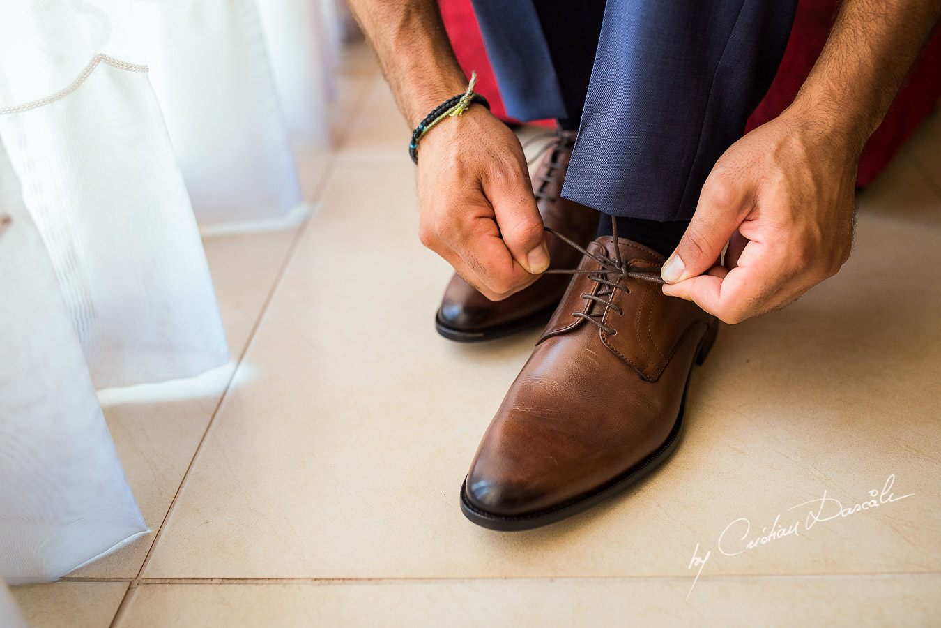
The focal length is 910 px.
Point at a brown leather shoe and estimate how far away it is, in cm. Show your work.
Location: (591, 396)
Edge pixels: (503, 529), (661, 258)
Size in pixels = sqrt((661 - 503)^2 + (529 - 258)^2) = 314 px
Real size ≈ 22.0 cm
Depth = focal length * real size / size in pixels = 910 * 22.0 / 314 = 63.8 cm
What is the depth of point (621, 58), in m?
0.592
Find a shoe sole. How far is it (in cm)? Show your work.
Location: (602, 488)
Edge pixels: (489, 528), (717, 331)
Size in pixels = sqrt((717 - 489)^2 + (528 - 331)^2) = 301 px
Real size ≈ 20.1 cm
Depth = focal length * real size / size in pixels = 910 * 20.1 / 301 = 60.8 cm
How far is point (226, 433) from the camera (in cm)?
70.4
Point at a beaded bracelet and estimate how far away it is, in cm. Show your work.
Location: (444, 113)
Edge pixels: (408, 146), (476, 81)
Size in pixels = sqrt((476 - 408)^2 + (146 - 81)^2) = 94 px
Real size ≈ 6.8 cm
Depth = focal length * real size / size in pixels = 910 * 6.8 / 94 = 65.8 cm
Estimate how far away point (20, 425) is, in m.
0.539
